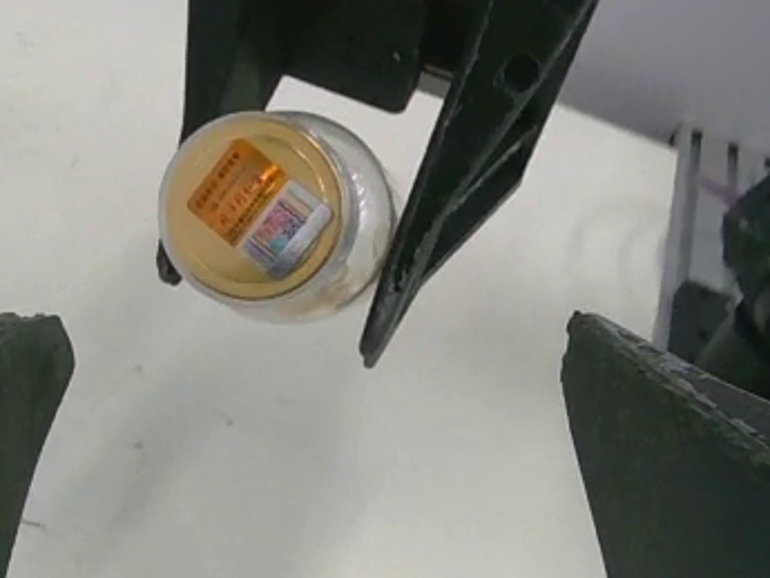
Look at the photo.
teleop check: sideways distance from claw to the sticker @ 244,181?
left by 0.5 in
